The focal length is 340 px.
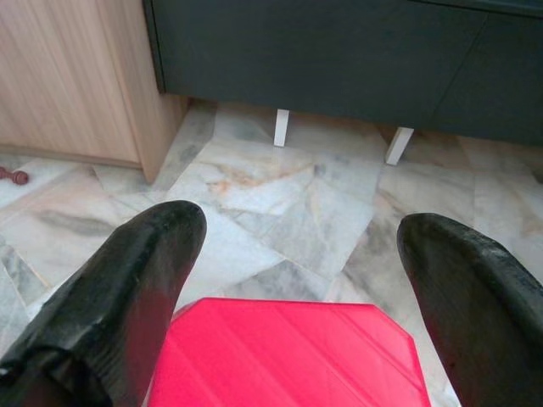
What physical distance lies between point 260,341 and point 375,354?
11.6 cm

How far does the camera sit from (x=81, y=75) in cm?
75.4

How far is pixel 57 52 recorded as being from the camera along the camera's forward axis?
71.6 cm

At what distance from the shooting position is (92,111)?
2.722 feet

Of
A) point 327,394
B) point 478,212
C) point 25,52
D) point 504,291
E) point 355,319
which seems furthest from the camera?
point 478,212

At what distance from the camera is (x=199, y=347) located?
0.329 m

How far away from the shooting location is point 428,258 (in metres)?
0.086

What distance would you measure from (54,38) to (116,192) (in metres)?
0.427

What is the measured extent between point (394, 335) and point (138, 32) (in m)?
0.821

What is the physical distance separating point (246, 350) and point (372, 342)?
129mm

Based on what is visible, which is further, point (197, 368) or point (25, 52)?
point (25, 52)

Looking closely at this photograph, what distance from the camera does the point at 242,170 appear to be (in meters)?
1.099

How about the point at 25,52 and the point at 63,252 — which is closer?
the point at 25,52

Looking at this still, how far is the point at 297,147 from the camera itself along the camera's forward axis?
1.199 metres

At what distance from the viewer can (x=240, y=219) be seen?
0.976 m

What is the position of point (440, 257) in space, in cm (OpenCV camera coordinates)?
(4.1, 1.4, 8.1)

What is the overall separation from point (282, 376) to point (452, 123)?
88.0 centimetres

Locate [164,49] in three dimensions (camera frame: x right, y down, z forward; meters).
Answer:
(-0.266, -0.383, 0.865)

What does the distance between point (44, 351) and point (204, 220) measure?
0.189 ft

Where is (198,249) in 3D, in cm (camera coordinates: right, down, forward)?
(-2.1, 1.5, 10.2)

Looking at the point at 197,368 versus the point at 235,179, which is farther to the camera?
the point at 235,179

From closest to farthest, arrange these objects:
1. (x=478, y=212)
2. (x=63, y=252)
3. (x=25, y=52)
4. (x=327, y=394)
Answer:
(x=327, y=394)
(x=25, y=52)
(x=63, y=252)
(x=478, y=212)

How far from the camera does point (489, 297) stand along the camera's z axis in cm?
6.4
